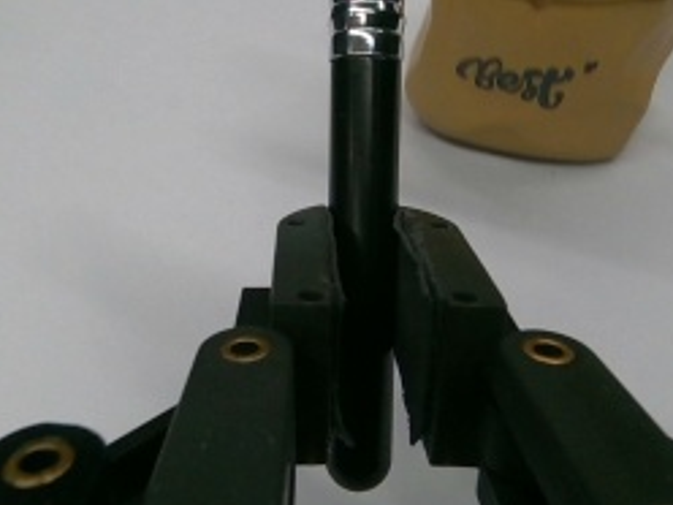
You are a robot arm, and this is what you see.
Seen from the camera, of the point at (120, 153) and the point at (14, 267) the further one is the point at (120, 153).
As the crow flies, the point at (14, 267) to the point at (503, 12) is 16.8 cm.
The camera is separated from the point at (305, 281) by 7.5 cm.
The range from the camera to the point at (470, 12) is 17.1 cm.
The actual distance between the point at (660, 139) and the point at (120, 153) is close to 19.5 cm.
The z-distance from the camera to the point at (660, 139) is 20.6 cm.
The straight-line distance between the point at (470, 12) and the point at (229, 275) is 10.5 cm.
The picture puts the point at (229, 275) at a depth of 17.8 cm.
